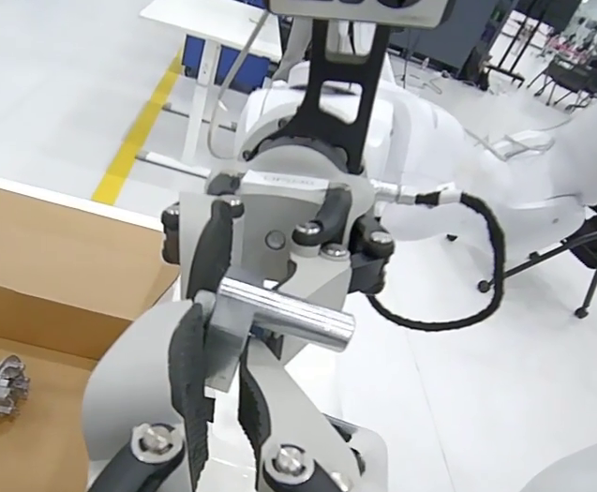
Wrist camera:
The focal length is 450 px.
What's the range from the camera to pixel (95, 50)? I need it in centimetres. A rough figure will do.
~322 cm
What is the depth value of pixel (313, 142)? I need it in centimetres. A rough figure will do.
~25 cm
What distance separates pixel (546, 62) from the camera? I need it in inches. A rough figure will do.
~242 in
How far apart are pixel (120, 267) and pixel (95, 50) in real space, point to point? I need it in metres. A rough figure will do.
~3.21 m
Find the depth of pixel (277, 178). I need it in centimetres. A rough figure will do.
~20 cm
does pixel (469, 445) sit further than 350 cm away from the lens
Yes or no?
no
